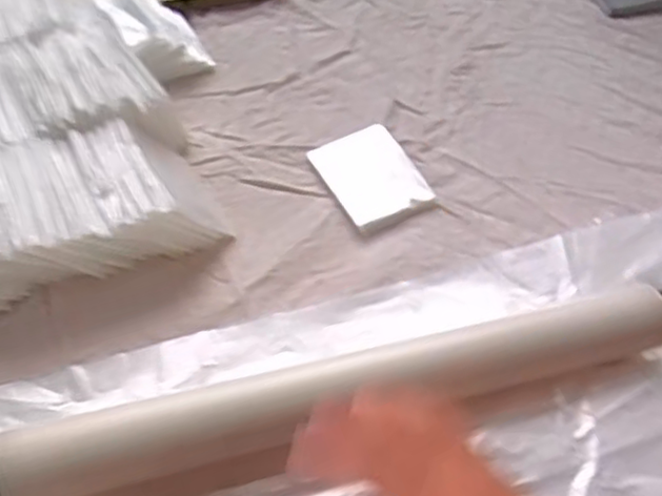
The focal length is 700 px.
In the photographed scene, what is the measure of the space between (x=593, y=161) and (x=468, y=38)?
167mm

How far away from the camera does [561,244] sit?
0.454 m

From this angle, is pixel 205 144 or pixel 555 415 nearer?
pixel 555 415

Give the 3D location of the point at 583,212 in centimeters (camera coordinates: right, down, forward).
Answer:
(17.8, -2.5, 48.6)

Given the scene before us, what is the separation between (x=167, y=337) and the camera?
423mm

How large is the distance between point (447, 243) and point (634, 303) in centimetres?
12.8

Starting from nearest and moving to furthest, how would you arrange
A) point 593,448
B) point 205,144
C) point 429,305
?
point 593,448 < point 429,305 < point 205,144

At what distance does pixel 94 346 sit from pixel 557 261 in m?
0.291

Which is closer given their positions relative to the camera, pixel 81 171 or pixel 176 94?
pixel 81 171

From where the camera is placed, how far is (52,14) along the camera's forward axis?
0.513 meters

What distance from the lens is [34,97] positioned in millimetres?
466

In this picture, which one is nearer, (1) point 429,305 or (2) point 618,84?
(1) point 429,305

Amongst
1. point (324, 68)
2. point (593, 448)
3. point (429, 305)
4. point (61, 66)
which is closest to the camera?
point (593, 448)

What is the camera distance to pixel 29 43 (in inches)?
19.41

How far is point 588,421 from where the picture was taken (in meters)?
0.384

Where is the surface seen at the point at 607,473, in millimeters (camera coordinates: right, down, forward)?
(148, 121, 368)

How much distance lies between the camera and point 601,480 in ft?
1.200

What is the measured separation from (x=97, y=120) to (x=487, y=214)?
0.268 meters

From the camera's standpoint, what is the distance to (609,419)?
0.386 meters

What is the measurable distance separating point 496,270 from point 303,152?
17.1 cm

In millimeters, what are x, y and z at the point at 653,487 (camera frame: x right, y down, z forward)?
(171, 127, 364)

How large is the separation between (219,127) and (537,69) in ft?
0.907

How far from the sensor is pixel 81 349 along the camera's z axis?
16.52 inches
